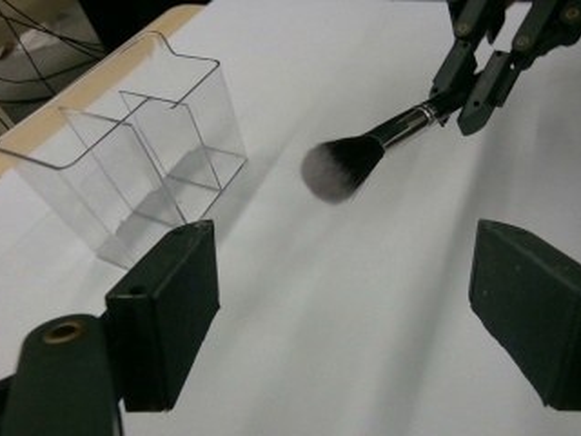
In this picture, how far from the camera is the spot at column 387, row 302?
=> Depth: 0.232 m.
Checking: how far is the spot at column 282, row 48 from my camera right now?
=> Around 0.450 m.
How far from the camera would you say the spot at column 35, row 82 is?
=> Looks like 1.897 m.
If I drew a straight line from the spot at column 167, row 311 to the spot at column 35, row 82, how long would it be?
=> 2.260 m or so.
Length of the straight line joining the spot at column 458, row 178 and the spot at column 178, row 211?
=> roughly 0.202 m
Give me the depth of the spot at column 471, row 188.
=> Maybe 0.278 m.
